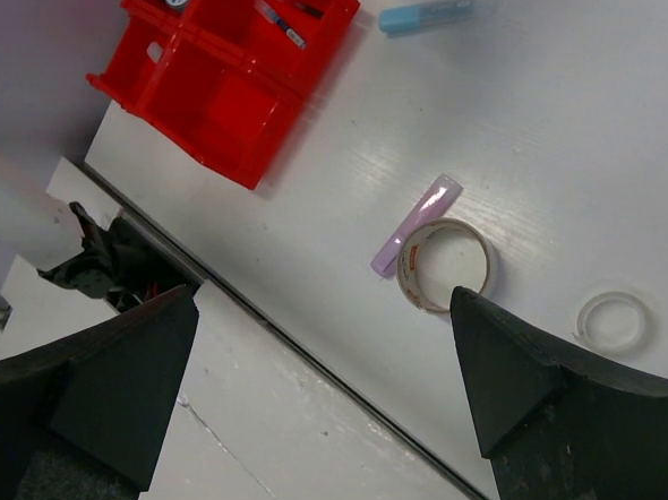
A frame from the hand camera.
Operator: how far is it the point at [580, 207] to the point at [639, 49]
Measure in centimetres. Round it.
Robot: 14 centimetres
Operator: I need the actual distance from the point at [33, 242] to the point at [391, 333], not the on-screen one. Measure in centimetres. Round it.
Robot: 36 centimetres
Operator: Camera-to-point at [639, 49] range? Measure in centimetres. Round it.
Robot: 37 centimetres
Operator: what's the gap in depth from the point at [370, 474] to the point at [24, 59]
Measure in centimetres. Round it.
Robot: 21 centimetres
